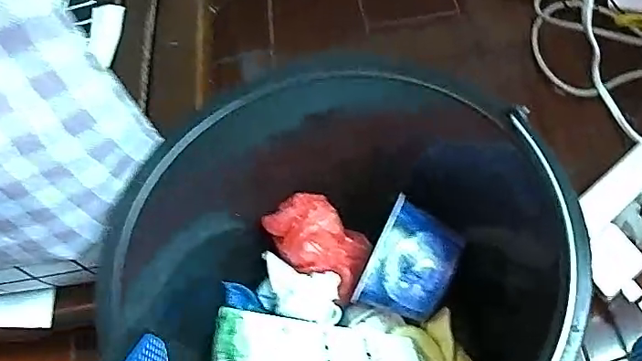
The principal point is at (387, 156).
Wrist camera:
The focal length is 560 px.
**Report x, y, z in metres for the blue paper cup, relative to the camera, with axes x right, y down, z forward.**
(0.010, 0.056, 0.352)

